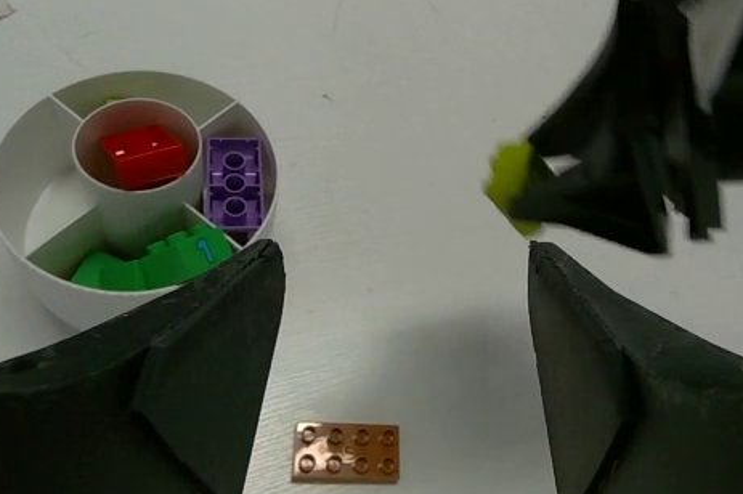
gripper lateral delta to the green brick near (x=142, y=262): 14.1 cm left.
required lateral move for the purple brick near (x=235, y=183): Left.
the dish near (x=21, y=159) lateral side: Left.
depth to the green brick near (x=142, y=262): 32.1 cm.
